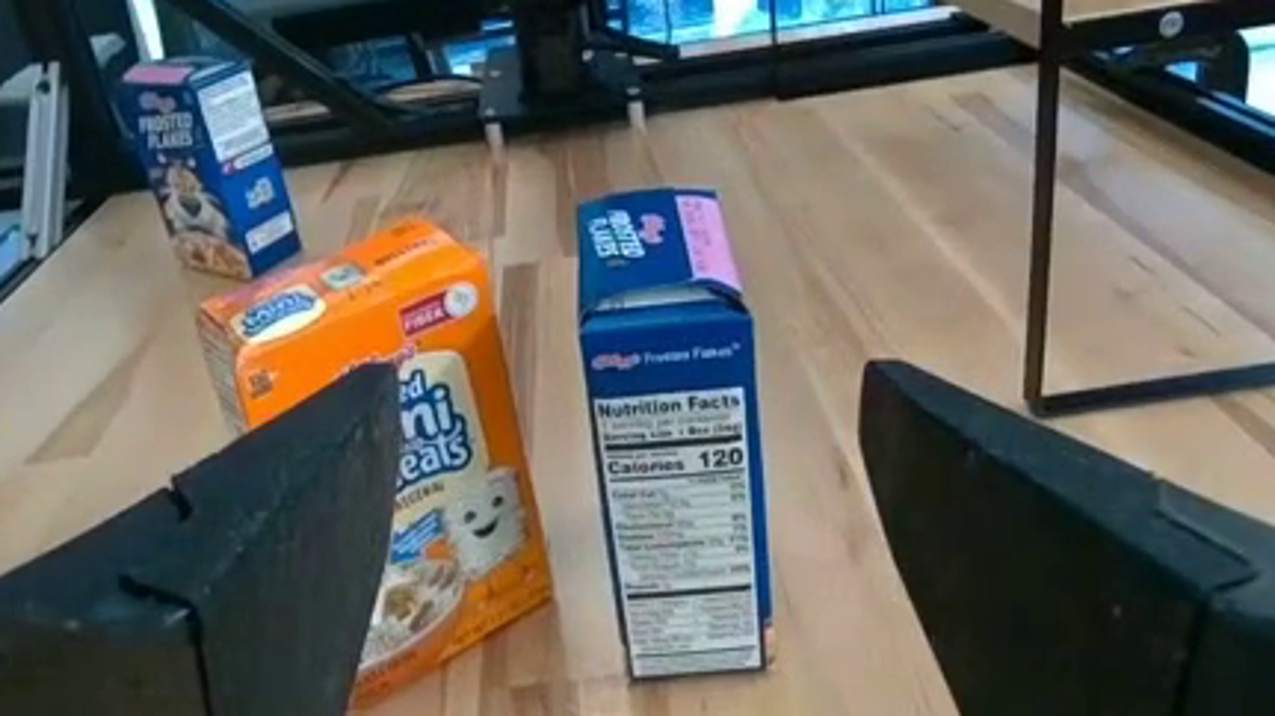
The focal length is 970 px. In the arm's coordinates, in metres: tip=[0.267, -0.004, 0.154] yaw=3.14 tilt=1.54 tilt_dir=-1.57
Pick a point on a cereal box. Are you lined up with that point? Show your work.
Cereal box: pixel (391, 303)
Going straight down, the gripper lands: below the picture
Offset right in the picture ≈ -0.061 m
Offset up in the picture ≈ 0.135 m
Picture right, in the arm's axes = (cos(yaw), sin(yaw)) = (cos(3.14), sin(3.14)) = (-1.000, 0.002)
Picture up, in the arm's axes = (-sin(yaw), cos(yaw)) = (-0.002, -1.000)
Move = offset right × picture right + offset up × picture up = -0.061 × (-1.000, 0.002) + 0.135 × (-0.002, -1.000) = (0.061, -0.135) m
Target = tip + move = (0.267, -0.004) + (0.061, -0.135) = (0.328, -0.139) m
Distance to move = √(0.061² + (-0.135)²) = 0.148 m
Lined up (within 0.02 m)? 0.148 ≥ 0.02, so no
